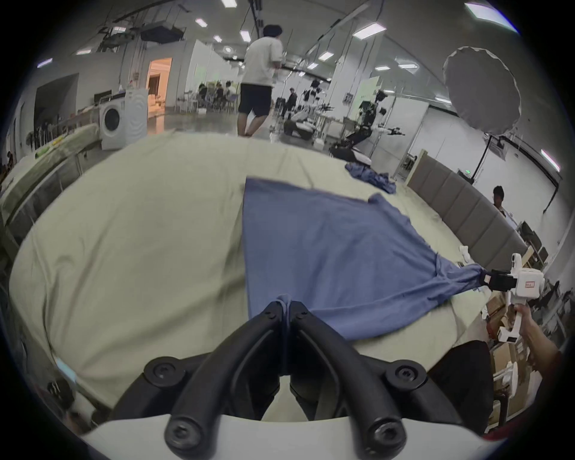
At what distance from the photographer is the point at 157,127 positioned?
2.578 m

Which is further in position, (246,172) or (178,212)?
(246,172)

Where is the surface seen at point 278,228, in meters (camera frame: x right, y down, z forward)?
(-0.016, -0.005, 0.315)

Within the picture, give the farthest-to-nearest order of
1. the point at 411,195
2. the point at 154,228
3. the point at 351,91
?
the point at 351,91 → the point at 411,195 → the point at 154,228

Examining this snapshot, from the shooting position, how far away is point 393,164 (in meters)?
2.586

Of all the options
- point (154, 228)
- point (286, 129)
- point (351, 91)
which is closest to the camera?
point (154, 228)

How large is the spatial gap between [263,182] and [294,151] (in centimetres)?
54.1

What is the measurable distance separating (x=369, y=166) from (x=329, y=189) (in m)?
2.507

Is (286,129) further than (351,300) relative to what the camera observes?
Yes

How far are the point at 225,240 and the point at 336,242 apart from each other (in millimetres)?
205

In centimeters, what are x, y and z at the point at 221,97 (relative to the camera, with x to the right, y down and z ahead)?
(-244.8, -493.2, 471.5)

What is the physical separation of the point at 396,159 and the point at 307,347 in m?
3.388

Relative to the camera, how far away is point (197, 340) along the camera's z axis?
5.97 inches

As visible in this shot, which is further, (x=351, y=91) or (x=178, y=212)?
(x=351, y=91)

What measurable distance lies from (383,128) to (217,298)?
2981 mm

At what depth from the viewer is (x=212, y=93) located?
4.385 metres

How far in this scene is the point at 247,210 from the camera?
334 millimetres

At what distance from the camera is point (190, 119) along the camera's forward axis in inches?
136.19

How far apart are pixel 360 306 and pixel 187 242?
0.931 ft

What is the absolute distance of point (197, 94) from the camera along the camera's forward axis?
414.9 cm

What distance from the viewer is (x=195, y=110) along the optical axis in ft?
14.186

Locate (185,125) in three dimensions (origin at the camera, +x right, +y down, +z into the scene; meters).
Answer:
(-2.314, -2.397, 2.915)

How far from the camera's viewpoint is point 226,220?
318 millimetres
